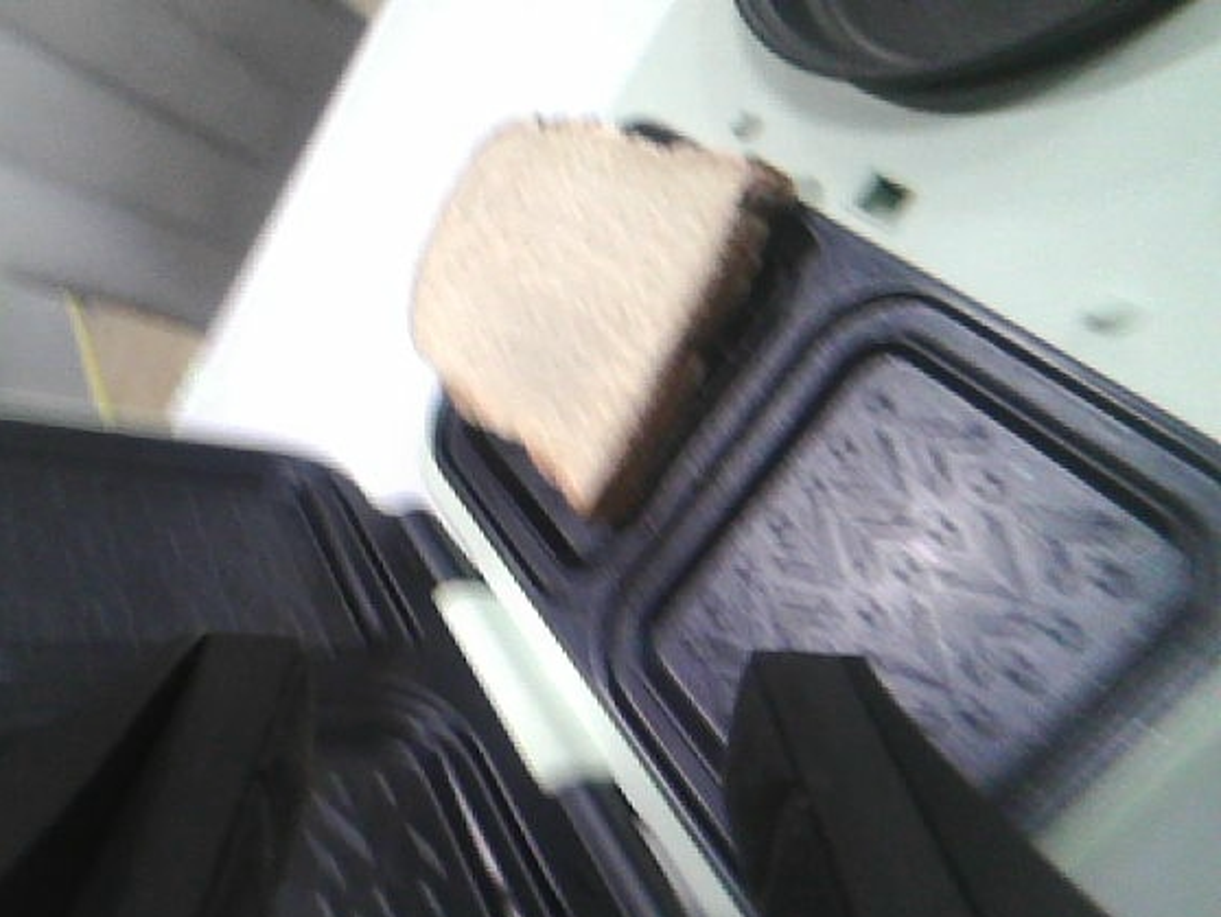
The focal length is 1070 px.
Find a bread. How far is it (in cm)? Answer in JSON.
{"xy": [591, 250], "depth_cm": 32.0}
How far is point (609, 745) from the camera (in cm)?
28.7
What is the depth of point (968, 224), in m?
0.248
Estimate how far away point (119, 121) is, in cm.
130.7
